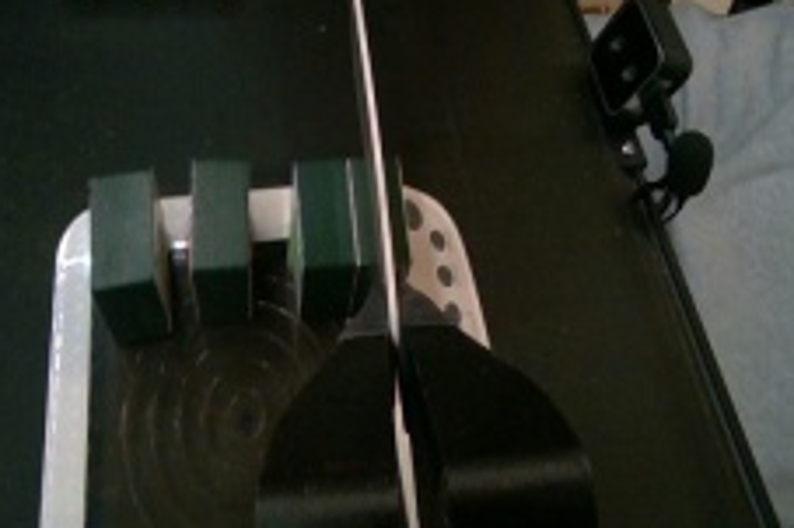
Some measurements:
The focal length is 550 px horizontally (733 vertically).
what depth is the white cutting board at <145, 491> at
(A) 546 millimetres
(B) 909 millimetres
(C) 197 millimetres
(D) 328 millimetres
C
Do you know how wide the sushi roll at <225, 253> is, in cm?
2.0 centimetres
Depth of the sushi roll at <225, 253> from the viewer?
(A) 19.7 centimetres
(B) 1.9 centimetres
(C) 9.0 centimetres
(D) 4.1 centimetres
A
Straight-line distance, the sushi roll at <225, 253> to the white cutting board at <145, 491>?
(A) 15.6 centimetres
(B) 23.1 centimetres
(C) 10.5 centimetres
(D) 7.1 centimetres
D
